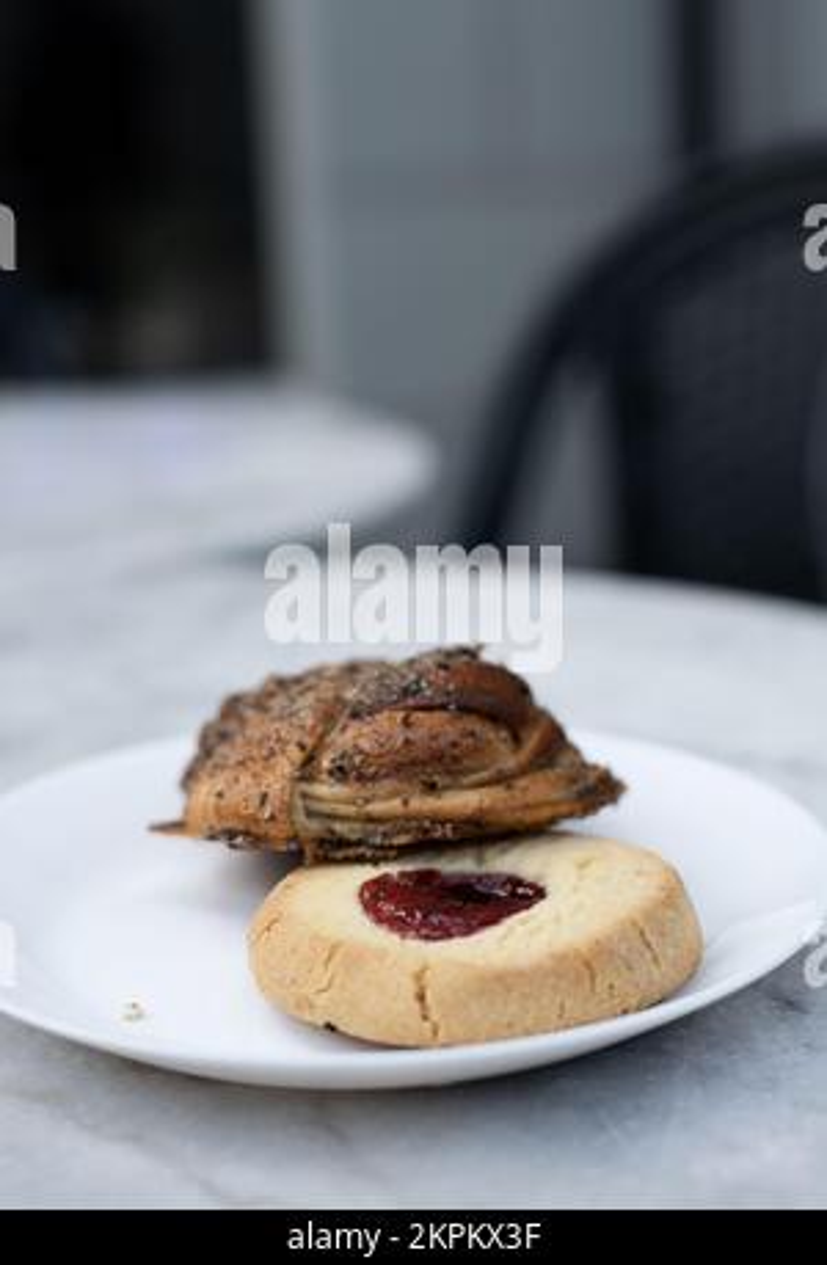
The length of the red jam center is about 36 millimetres.
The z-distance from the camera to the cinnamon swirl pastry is 607 millimetres.
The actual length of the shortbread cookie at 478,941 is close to 84 millimetres.
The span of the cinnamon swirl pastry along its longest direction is 87 millimetres.
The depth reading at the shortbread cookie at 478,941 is 558 millimetres.
